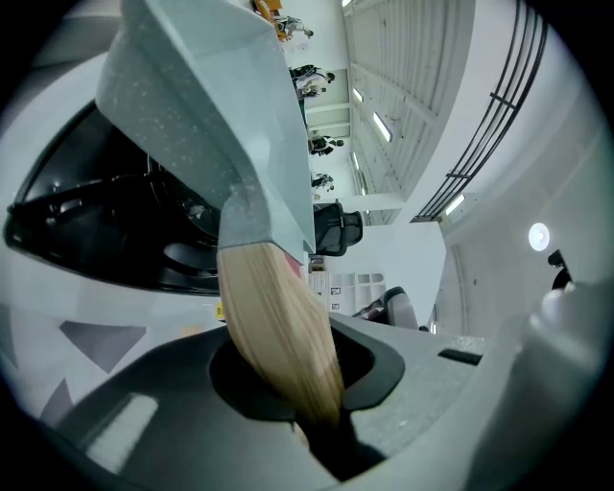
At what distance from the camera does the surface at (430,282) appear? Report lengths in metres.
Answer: 2.58 metres.
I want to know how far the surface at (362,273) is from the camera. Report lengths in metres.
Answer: 2.89 metres.
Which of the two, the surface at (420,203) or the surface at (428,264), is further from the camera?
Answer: The surface at (428,264).
